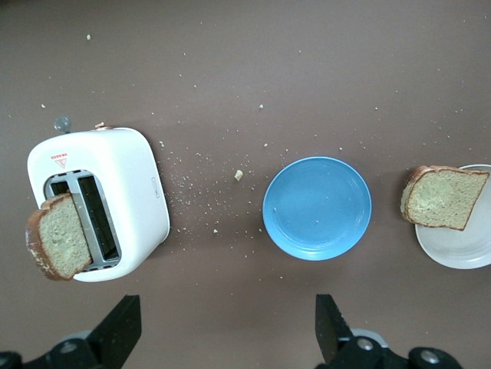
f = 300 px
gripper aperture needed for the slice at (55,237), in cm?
approximately 7.8 cm

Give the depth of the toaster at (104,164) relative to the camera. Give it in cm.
approximately 40.8 cm

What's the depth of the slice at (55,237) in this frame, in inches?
approximately 15.0 in

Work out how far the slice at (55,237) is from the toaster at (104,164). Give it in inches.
approximately 4.4 in

